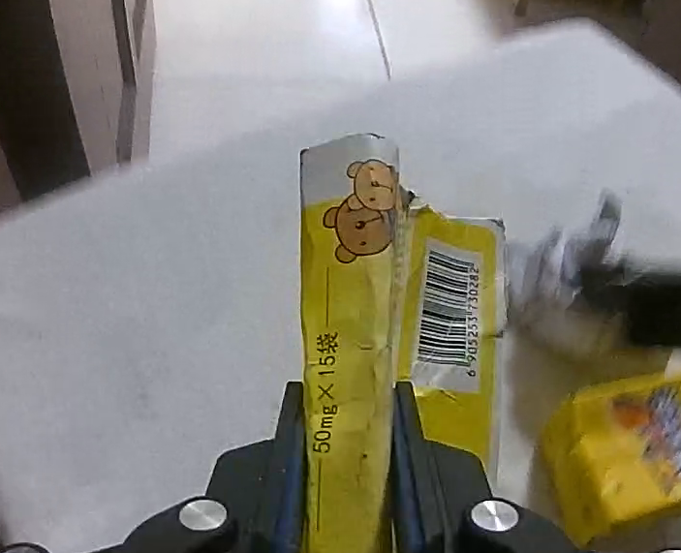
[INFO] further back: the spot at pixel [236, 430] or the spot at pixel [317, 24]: the spot at pixel [317, 24]
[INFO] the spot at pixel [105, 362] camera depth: 24.2 cm
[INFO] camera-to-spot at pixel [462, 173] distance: 33.2 cm
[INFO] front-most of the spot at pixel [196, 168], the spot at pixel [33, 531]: the spot at pixel [33, 531]
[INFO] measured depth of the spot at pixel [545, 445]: 22.9 cm
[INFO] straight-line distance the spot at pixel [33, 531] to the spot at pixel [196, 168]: 20.2 cm
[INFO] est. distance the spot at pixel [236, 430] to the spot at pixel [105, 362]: 6.5 cm
